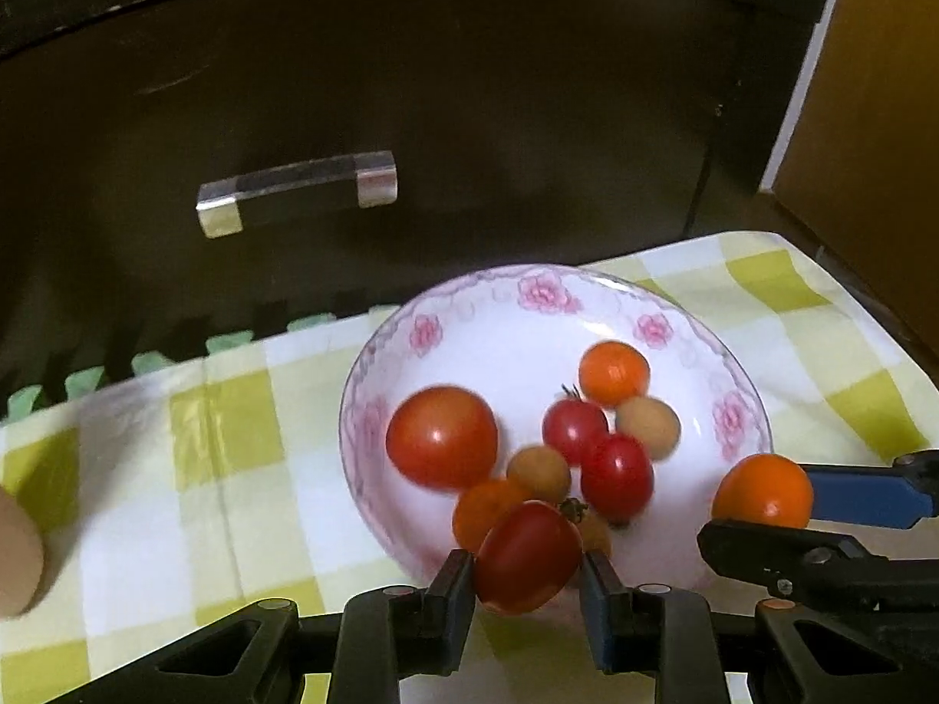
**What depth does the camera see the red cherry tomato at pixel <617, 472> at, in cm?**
21.8 centimeters.

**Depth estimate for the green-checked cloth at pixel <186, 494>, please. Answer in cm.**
22.2 centimeters.

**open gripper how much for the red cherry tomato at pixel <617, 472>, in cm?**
3.1 centimeters.

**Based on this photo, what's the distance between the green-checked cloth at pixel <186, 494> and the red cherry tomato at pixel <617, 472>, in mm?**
187 millimeters.

